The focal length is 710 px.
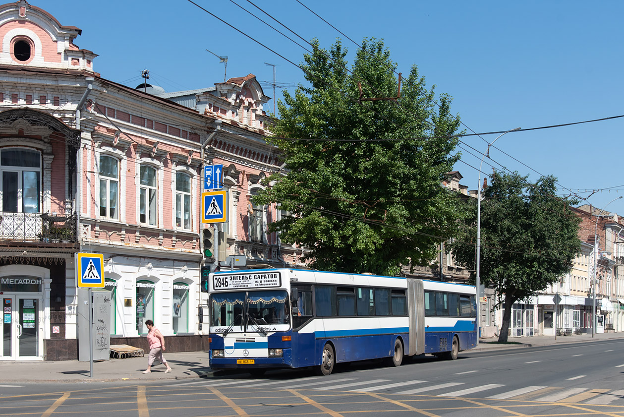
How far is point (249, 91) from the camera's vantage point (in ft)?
107

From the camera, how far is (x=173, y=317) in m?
28.1

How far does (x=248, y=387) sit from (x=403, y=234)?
487 inches

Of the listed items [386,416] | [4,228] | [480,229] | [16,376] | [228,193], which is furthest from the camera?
[480,229]

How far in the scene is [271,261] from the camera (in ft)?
110

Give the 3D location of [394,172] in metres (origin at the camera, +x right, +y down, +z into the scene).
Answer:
(3.05, -1.34, 26.25)

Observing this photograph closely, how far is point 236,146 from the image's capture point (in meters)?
31.3

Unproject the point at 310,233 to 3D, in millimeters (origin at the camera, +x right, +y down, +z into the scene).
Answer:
(-58, 965, 27688)

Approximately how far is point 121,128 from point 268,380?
11645 millimetres

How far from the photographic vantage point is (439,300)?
1062 inches

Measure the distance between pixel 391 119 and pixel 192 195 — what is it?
8719 millimetres

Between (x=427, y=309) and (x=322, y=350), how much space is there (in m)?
7.57

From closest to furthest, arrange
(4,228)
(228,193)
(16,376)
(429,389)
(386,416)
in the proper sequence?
(386,416)
(429,389)
(16,376)
(4,228)
(228,193)

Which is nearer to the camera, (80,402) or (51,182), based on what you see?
(80,402)

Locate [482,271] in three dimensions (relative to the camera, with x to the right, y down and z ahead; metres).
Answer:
(10.67, 3.98, 44.62)

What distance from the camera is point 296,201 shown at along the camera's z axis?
91.1ft

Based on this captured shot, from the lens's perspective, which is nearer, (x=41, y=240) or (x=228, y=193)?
(x=41, y=240)

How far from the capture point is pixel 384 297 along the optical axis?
23.2m

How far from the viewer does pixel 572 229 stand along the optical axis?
144 feet

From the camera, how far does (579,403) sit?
13664mm

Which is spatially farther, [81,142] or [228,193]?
[228,193]

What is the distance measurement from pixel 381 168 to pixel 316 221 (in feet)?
10.3

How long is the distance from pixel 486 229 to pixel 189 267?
21522mm
